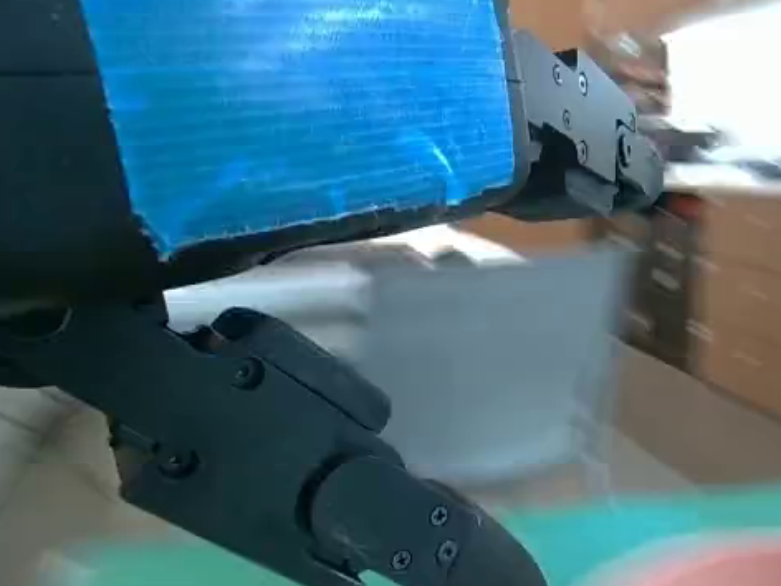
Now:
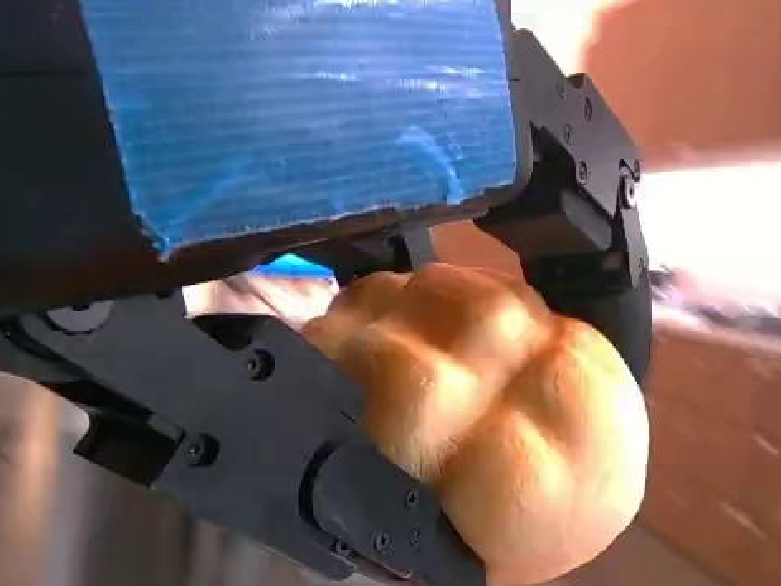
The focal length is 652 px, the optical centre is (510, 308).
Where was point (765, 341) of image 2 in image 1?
out of view
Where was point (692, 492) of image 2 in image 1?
[765, 351]
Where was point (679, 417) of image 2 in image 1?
[743, 279]
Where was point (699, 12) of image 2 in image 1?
out of view
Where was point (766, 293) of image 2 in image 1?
out of view
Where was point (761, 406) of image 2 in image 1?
out of view
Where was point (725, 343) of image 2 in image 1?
out of view
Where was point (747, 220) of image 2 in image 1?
out of view
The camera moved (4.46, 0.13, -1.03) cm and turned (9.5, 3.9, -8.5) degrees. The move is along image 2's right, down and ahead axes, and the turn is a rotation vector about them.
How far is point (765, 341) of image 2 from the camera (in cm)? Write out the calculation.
In image 1: out of view, so can't triangulate
Depth by eye: about 227.5 cm
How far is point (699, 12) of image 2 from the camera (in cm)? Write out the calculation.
In image 1: out of view, so can't triangulate
Depth by eye: about 300.6 cm
